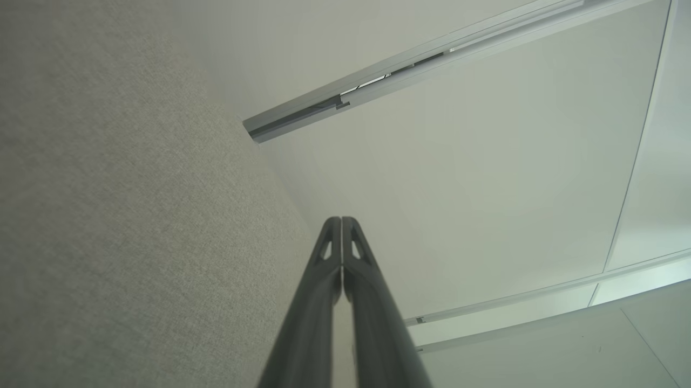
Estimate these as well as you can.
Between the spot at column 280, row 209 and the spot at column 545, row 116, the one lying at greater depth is the spot at column 545, row 116.
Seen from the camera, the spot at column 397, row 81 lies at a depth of 0.613 m.
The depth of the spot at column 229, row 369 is 0.195 m.
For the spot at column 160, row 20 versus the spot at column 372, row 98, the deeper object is the spot at column 372, row 98.
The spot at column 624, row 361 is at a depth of 0.806 m.
